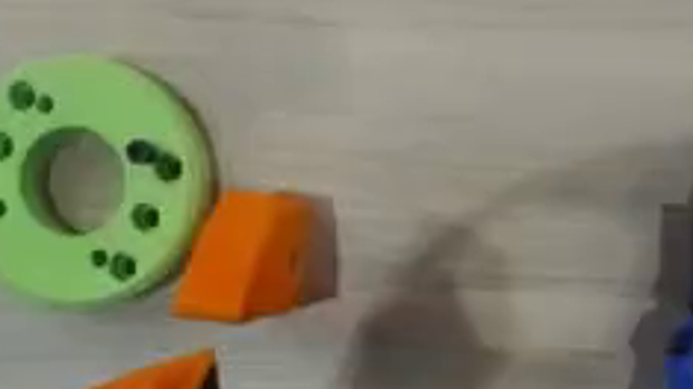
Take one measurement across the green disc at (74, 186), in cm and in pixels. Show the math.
Physical size: about 8.7 cm
Edges: (24, 289), (134, 67)
Size in pixels = sqrt((134 - 24)^2 + (289 - 67)^2) = 248 px
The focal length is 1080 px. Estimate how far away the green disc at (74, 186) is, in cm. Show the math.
Depth = focal length * physical size / size in pixels = 1080 * 8.7 / 248 = 37.9 cm
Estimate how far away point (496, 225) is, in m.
0.386
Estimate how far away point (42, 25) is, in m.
0.392
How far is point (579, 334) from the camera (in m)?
0.387
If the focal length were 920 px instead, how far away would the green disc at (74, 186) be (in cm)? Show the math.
Depth = focal length * physical size / size in pixels = 920 * 8.7 / 248 = 32.3 cm
